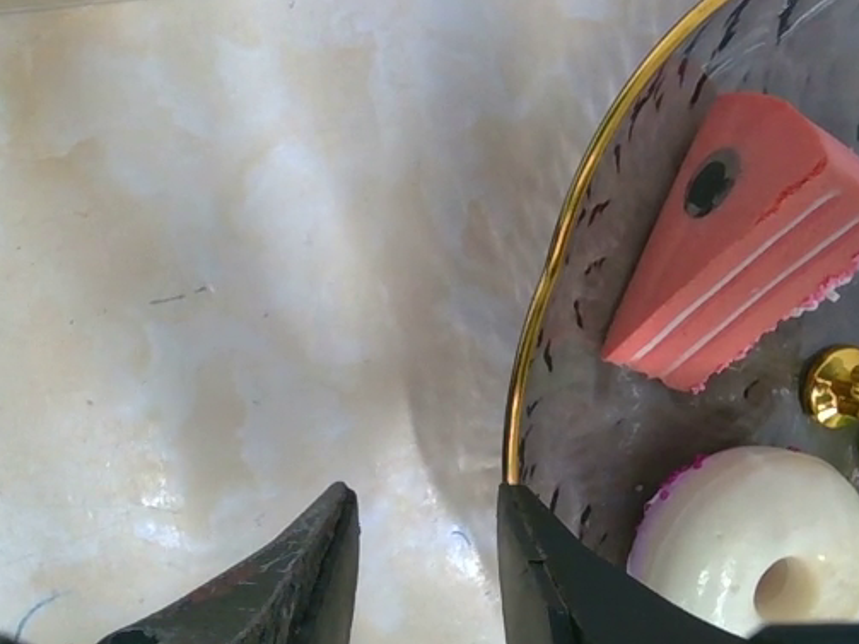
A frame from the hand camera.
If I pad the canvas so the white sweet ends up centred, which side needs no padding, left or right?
left
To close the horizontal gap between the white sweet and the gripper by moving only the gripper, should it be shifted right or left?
right
